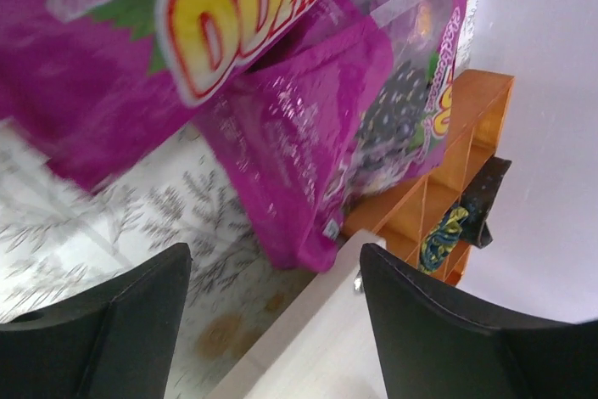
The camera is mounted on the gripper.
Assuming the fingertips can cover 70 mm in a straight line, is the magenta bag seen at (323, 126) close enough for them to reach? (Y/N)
Y
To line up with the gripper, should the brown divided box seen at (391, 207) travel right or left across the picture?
Left
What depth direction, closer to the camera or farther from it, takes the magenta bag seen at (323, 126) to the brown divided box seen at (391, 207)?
Farther
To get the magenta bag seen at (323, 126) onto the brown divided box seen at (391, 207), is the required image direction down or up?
Down
